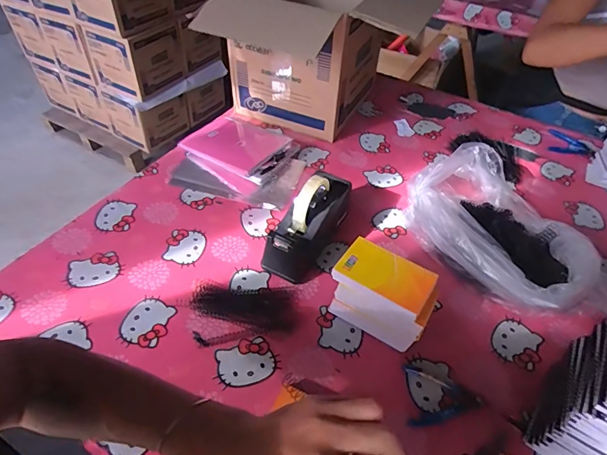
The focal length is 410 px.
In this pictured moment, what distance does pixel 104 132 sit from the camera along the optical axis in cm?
232.9

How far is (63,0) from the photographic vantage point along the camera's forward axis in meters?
1.806

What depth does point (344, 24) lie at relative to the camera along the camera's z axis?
80.8 cm

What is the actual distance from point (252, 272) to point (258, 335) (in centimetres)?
12.5

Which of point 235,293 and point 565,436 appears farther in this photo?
point 235,293

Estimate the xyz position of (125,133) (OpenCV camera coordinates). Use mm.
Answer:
(-961, -509, 2217)

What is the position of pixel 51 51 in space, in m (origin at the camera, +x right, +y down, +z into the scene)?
(-1.323, -0.922, 2.150)

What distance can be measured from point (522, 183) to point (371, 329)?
0.556 metres

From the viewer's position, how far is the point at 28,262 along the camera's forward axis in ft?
2.260

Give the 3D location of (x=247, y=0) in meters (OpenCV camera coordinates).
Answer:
(-0.117, -0.474, 0.854)

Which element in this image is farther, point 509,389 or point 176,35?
point 176,35

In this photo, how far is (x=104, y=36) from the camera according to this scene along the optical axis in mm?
1852

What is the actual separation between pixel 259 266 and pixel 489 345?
0.399 metres

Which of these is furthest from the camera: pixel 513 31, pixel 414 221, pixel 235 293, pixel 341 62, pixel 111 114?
pixel 111 114

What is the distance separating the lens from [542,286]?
2.008 ft

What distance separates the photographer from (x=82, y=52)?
2.032 metres

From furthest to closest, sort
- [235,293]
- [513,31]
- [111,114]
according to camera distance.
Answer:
[111,114] → [513,31] → [235,293]

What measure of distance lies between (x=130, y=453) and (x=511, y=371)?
21.38 inches

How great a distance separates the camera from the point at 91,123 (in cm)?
239.2

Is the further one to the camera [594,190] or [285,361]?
[594,190]

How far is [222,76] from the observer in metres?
2.460

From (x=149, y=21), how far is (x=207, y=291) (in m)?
1.714

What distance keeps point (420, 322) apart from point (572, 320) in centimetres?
29.7
